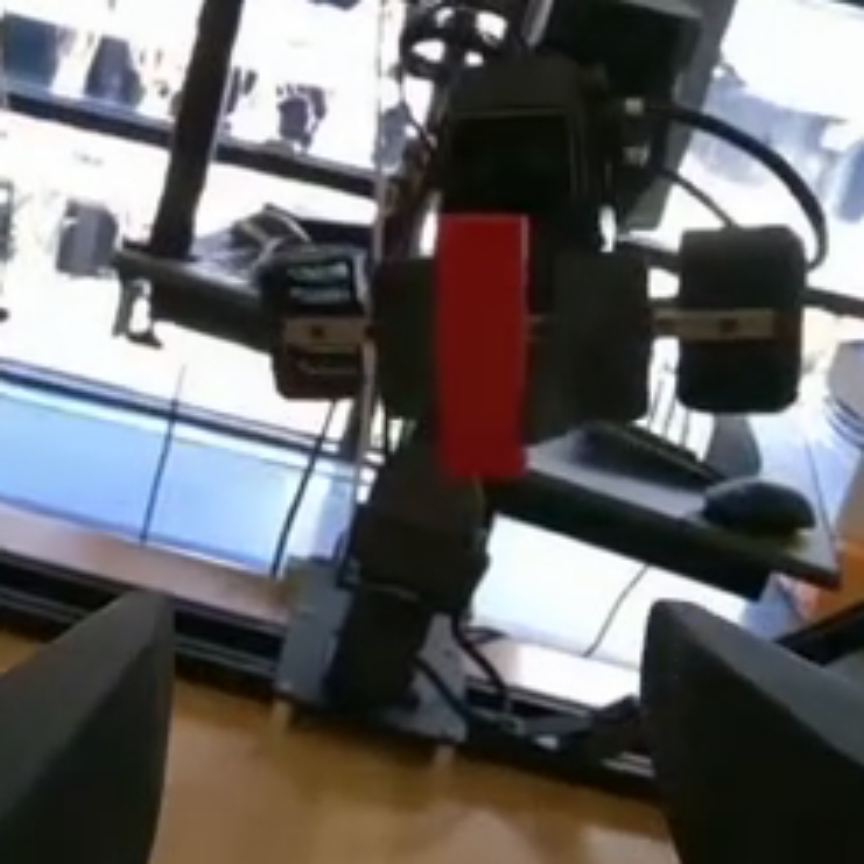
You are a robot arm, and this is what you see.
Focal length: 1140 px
the red block at (477, 239) end-to-end length - 7.7 centimetres
the red block at (477, 239) est. width - 2.7 centimetres
range to the red block at (477, 239) - 32.6 centimetres
